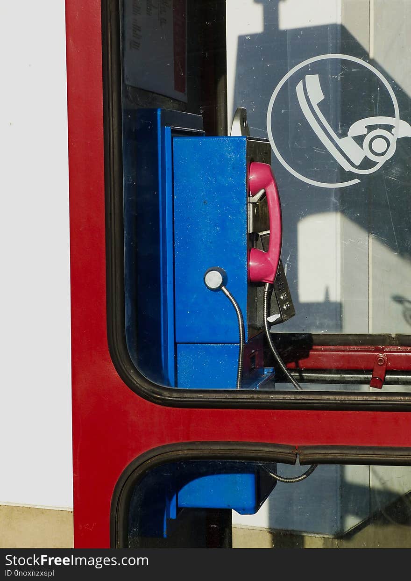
Let me know the depth of the pink telephone handset at (272, 255). -> 1.79 m.
From this vantage point, how far off is the metal bracket at (379, 371)? -> 1.93 m.
How far is the blue payphone body at (176, 283) from the pink telephone handset at (272, 255)? -> 0.18 m.
Measure the straight-line distance from the metal bracket at (379, 371) to the metal armored phone cord at (287, 375). -> 0.17 m.
How far does the metal armored phone cord at (287, 375) lie from the point of view of this shot? -> 1.91 m.
Find out if the blue payphone body at (176, 283) is farther than 3.3 m from the camera -> No.
